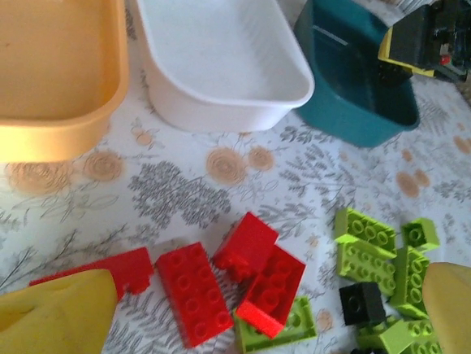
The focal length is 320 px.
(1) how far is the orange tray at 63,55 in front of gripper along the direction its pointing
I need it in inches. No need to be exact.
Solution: Around 9 inches forward.
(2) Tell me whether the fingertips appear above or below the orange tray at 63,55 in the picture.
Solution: In the picture, the fingertips are below the orange tray at 63,55.
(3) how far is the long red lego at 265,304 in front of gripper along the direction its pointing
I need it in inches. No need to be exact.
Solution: Around 3 inches forward.
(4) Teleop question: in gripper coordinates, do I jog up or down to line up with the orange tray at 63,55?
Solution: It's up.
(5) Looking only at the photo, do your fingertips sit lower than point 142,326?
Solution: No.
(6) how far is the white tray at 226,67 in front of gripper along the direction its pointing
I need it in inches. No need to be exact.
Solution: Around 12 inches forward.
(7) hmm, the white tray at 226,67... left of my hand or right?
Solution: Hmm, left.
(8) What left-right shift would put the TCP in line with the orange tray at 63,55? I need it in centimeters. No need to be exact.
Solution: About 18 centimeters left.
